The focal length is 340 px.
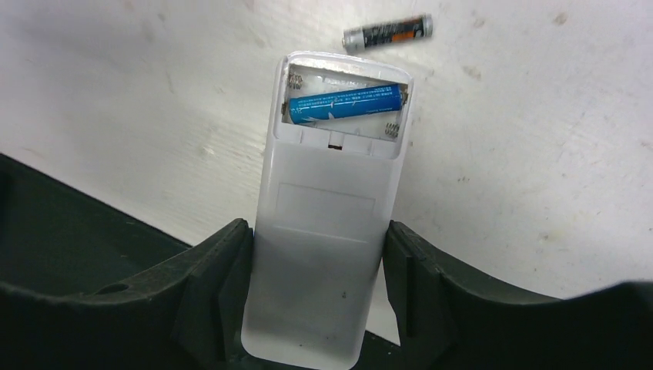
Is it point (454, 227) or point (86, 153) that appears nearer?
point (454, 227)

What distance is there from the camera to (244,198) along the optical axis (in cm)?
19.5

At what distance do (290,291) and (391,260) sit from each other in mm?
43

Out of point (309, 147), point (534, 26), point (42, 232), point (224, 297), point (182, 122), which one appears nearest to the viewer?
point (224, 297)

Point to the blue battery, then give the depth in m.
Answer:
[347,105], 0.125 m

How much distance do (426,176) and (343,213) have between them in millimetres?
70

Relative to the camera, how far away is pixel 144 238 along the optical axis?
210mm

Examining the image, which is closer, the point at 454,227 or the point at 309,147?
the point at 309,147

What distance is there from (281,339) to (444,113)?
0.133 metres

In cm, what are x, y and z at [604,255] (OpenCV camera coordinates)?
(14.9, 3.8, 17.5)

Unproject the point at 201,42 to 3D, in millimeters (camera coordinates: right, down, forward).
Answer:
(-66, -77, 180)

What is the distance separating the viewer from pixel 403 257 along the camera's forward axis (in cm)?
11.4

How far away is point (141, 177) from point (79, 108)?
0.055 m

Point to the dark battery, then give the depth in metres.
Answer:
[387, 33], 0.159 metres

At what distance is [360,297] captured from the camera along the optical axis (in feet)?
0.446

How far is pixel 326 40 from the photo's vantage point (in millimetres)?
171

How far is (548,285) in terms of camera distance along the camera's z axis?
0.182 metres

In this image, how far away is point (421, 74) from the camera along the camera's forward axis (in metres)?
0.169

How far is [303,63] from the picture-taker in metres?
0.126

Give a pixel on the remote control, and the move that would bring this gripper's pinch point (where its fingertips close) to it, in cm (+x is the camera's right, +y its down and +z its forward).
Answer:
(323, 232), offset (0.3, 0.1, -1.8)
